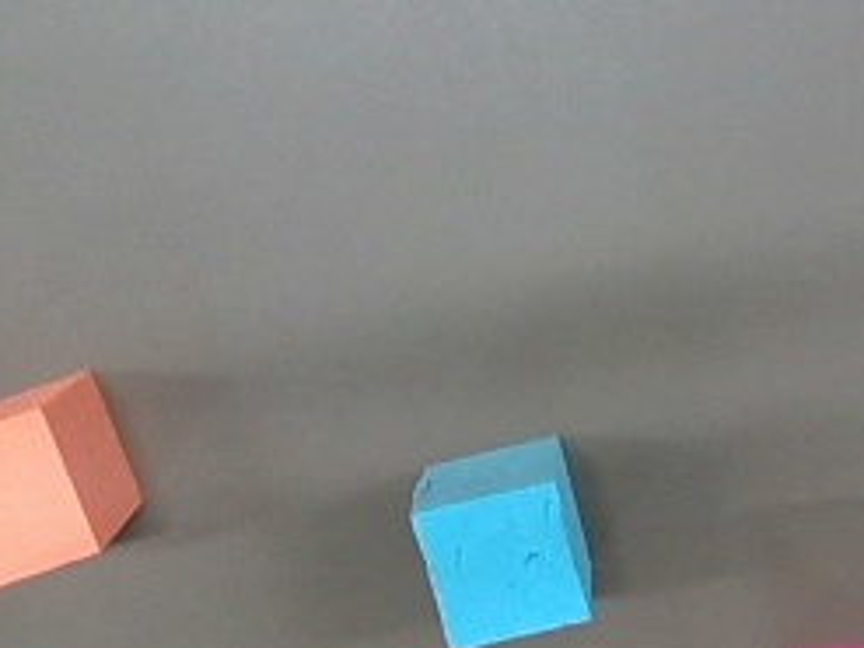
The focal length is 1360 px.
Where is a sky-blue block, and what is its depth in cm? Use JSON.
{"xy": [498, 513], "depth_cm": 51.6}
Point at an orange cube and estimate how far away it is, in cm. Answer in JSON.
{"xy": [22, 488], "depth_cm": 52.0}
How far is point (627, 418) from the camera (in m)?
0.576
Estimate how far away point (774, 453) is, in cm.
57.8
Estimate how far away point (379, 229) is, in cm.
56.3
